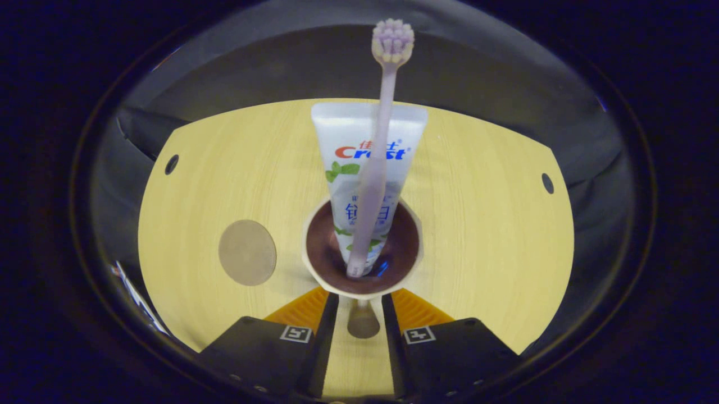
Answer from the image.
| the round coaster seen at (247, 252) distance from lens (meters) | 0.230 |
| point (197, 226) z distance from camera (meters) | 0.248 |
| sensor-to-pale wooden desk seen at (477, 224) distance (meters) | 0.251 |
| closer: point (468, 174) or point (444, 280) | point (444, 280) |
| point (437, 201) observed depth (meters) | 0.259 |
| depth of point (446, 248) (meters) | 0.239 |
